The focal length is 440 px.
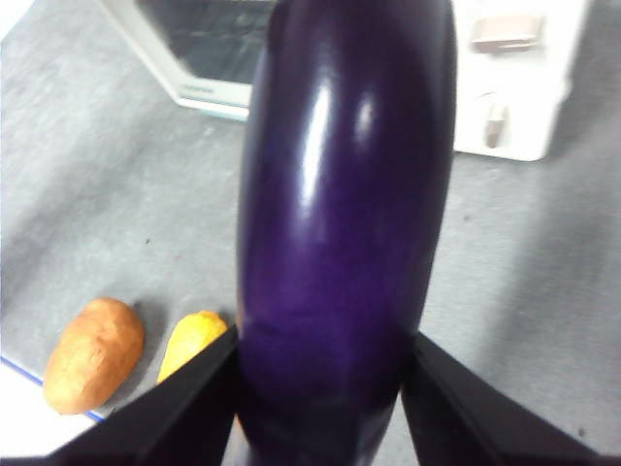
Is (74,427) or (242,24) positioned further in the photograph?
(74,427)

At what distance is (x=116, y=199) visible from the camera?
48.0 cm

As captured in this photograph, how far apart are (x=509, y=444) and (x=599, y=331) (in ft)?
0.93

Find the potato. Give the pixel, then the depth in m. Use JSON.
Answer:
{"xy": [93, 354], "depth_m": 0.342}

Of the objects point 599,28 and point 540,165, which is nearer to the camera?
point 540,165

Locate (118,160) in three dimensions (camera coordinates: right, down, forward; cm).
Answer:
(-23.0, -8.2, 50.7)

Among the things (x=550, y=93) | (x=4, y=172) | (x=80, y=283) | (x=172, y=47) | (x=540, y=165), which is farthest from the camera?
(x=4, y=172)

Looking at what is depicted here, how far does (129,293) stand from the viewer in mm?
418

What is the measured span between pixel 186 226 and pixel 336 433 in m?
0.37

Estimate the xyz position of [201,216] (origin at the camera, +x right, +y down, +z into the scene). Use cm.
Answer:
(-11.6, -1.5, 43.5)

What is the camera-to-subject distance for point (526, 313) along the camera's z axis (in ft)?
1.03

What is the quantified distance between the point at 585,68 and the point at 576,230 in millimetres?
164

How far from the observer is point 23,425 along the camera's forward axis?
1.270 ft

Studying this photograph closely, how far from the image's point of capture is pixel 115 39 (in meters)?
0.62

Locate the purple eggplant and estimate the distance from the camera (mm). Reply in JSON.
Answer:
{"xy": [344, 194], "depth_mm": 74}

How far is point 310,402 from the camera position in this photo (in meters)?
0.09

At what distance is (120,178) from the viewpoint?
0.49m

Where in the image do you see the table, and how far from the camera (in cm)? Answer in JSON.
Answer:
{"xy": [543, 292], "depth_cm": 31.7}

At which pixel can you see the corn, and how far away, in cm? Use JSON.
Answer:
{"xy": [191, 340], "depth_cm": 33.6}

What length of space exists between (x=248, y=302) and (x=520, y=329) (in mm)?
278

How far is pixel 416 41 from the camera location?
0.07 meters
